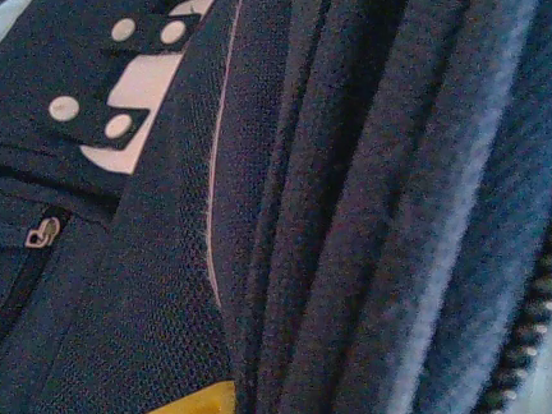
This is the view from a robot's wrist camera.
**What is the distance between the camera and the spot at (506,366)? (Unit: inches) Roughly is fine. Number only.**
2

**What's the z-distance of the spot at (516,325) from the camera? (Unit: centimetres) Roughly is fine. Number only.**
4

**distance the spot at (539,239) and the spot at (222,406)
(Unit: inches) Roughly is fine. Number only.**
2

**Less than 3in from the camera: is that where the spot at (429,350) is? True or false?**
true

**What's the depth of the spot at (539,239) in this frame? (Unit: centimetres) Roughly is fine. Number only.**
4

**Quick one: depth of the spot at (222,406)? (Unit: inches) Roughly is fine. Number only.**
3

